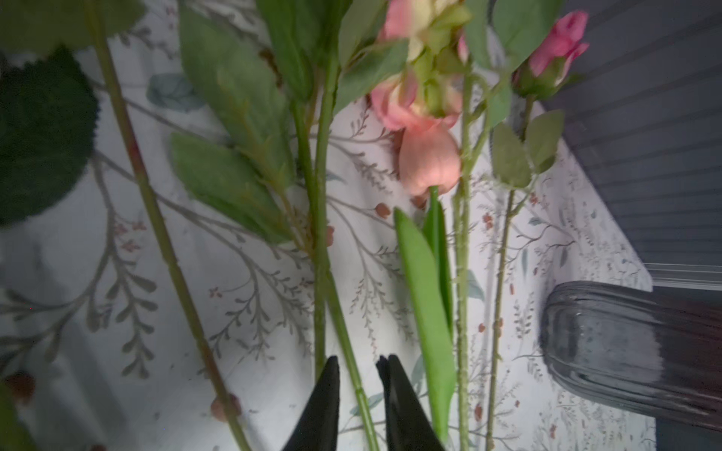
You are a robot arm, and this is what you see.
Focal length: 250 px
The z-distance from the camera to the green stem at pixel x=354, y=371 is 12.5 cm.
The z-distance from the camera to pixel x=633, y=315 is 20.4 cm.
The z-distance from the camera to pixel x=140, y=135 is 8.8 cm.
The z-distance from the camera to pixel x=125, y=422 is 8.1 cm.
